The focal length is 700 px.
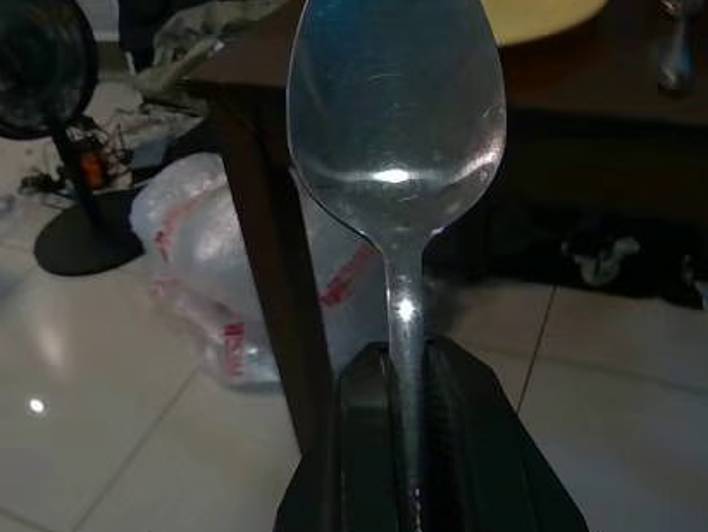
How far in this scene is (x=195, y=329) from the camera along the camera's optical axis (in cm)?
122.5

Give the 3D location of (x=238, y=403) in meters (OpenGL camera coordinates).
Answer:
(-0.192, -0.229, -1.161)

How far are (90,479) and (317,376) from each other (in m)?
0.565

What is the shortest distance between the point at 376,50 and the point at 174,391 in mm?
1140

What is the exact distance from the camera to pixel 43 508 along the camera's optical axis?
1.035m

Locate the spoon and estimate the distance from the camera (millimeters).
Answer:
[391, 95], 128 millimeters

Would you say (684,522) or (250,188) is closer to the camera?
(250,188)

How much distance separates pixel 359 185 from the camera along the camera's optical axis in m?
0.124

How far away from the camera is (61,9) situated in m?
1.276

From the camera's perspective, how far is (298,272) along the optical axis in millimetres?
623

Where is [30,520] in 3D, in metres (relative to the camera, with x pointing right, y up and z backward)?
(-0.481, -0.378, -1.021)

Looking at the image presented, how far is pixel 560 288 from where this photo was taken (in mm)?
1307

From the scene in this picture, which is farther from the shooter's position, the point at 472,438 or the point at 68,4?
the point at 68,4

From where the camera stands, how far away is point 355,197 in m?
0.124

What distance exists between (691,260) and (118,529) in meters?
0.973

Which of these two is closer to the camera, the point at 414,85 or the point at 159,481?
the point at 414,85

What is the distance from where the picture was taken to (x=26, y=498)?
1053mm

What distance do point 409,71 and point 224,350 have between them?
1.076 m
